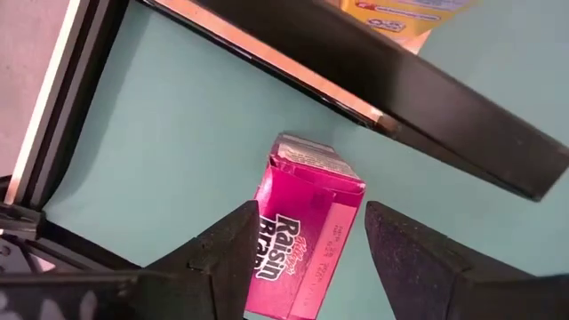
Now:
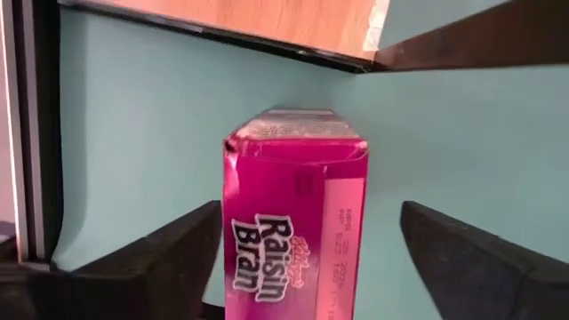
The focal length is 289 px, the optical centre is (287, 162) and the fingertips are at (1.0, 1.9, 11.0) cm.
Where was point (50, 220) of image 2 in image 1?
[54, 176]
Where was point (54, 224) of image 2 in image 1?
[55, 178]
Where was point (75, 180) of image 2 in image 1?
[89, 145]
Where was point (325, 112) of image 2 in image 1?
[328, 149]
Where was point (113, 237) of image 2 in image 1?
[107, 203]
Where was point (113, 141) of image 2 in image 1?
[136, 123]
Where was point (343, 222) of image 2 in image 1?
[335, 234]
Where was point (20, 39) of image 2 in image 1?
[88, 23]
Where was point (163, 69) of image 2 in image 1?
[204, 77]
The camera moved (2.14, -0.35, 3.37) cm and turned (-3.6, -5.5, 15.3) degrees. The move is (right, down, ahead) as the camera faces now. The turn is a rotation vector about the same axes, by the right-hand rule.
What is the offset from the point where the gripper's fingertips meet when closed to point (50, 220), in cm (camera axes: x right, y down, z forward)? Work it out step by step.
Same point in image 1: (54, 176)
Lens distortion: small
Without the rotation = (54, 176) rotated by (3.6, 5.5, -15.3) degrees = (106, 211)
Shift in x = 106 - 50 = 56 px
Pixels from centre = 106 - 287 = -181 px
Depth = (focal length * move right - pixels from centre * move ahead) / shift = (289 * 2.14 - (-181) * 3.37) / 56 = (618.46 - (-609.97)) / 56 = 1228.43 / 56 = 21.9 cm
Right of the camera: about -18.2 cm
Down from the camera: about 4.5 cm
Offset = (right, down, depth) - fingertips = (-18.2, 4.5, 21.9) - (1.0, 1.9, 11.0) = (-19.2, 2.6, 10.9) cm
If I closed now, would that point be between the fingertips? no
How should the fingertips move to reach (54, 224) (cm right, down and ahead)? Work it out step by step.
Same point in image 1: (55, 178)
Lens distortion: small
Without the rotation = (55, 178) rotated by (3.6, 5.5, -15.3) degrees = (108, 212)
Shift in x = 108 - 54 = 54 px
Pixels from centre = 108 - 287 = -179 px
Depth = (focal length * move right - pixels from centre * move ahead) / shift = (289 * 2.14 - (-179) * 3.37) / 54 = (618.46 - (-603.23)) / 54 = 1221.69 / 54 = 22.6 cm
Right of the camera: about -18.4 cm
Down from the camera: about 4.9 cm
Offset = (right, down, depth) - fingertips = (-18.4, 4.9, 22.6) - (1.0, 1.9, 11.0) = (-19.4, 3.0, 11.6) cm
If I closed now, would that point be between the fingertips? no
